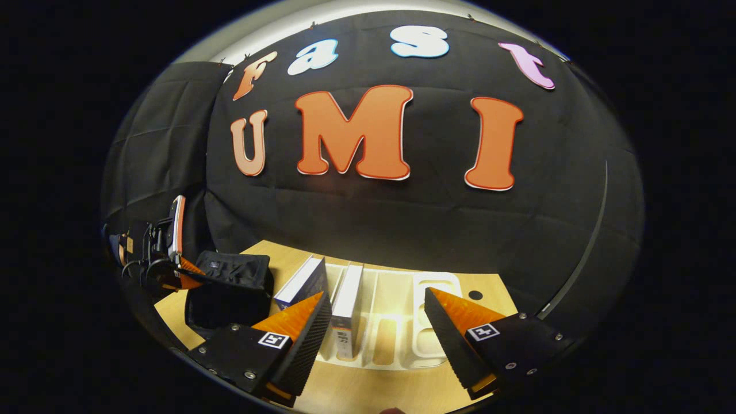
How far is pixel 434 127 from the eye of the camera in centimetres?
41.6

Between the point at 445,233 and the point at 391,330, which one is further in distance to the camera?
the point at 445,233

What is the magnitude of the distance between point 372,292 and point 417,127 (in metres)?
0.48

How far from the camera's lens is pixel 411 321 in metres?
0.26

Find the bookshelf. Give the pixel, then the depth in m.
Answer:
(388, 300), 0.405 m

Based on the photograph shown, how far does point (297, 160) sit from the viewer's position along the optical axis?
1.821 ft

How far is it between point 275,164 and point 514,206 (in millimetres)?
818

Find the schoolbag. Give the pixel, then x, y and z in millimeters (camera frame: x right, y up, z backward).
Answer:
[230, 287], at (-385, -239, -359)

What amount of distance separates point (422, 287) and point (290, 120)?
0.66 metres

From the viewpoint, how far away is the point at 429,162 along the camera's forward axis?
0.46 meters

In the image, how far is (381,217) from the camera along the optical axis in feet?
1.89

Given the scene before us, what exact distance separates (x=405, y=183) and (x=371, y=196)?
0.372 ft

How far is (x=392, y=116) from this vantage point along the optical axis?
16.78 inches

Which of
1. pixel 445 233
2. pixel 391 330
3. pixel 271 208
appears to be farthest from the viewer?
pixel 271 208

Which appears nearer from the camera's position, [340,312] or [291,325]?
[291,325]

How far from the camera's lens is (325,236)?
679 millimetres

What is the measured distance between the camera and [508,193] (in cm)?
43.1

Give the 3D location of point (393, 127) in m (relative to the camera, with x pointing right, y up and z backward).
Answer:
(0.062, 0.250, -0.440)

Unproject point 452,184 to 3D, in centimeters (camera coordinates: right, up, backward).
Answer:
(22.8, 8.5, -47.1)
